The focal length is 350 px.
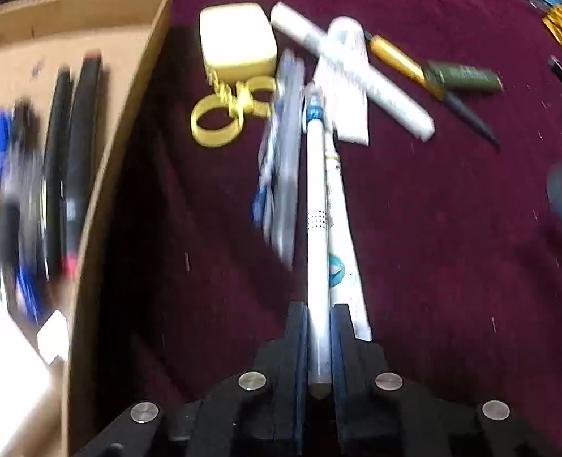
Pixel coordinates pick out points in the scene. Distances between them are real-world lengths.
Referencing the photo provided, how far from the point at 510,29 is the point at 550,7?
0.597 feet

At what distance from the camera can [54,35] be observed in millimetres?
206

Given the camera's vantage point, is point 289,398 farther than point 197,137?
No

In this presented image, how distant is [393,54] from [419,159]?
9.3cm

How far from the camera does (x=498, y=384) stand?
133mm

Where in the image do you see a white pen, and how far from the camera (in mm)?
(318,193), 154 mm

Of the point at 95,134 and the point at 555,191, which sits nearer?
the point at 555,191

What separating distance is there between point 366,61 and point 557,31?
0.374 meters

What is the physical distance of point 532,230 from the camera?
17.4cm

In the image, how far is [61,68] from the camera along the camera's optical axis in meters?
0.181

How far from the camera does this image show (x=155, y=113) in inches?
7.13

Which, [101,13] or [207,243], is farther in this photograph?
[101,13]

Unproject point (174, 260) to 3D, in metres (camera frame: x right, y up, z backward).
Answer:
(-0.046, -0.014, -0.146)

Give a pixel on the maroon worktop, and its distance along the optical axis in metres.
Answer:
[462,227], 0.170 metres

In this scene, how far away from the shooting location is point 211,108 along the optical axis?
0.189 metres

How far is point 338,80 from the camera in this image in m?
0.200

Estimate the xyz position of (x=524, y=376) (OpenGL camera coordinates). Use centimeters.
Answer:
(12.3, -7.8, -13.4)

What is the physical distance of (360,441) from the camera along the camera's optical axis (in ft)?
0.202

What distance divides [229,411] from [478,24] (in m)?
0.405
